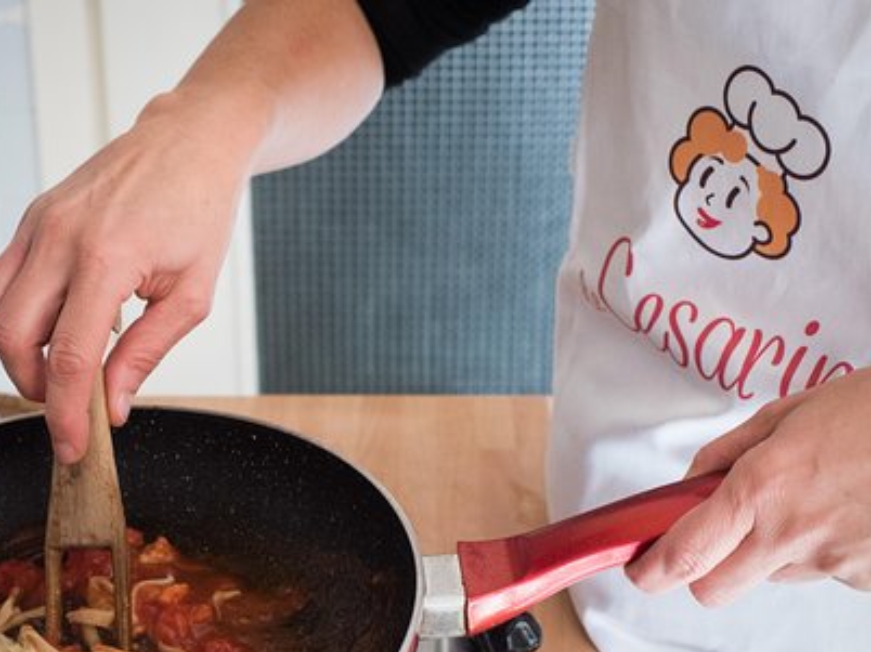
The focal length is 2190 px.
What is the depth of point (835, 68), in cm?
90.8
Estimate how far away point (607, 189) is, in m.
1.007
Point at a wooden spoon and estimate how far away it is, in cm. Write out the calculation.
Location: (87, 520)
Opposite edges: (57, 644), (100, 369)
Apparent span = sqrt((100 - 57)^2 + (644 - 369)^2) = 278 px
Real span ≈ 11.6 cm
Distance from the camera = focal length * real span / apparent span = 2190 * 11.6 / 278 = 91.4 cm
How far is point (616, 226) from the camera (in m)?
1.001
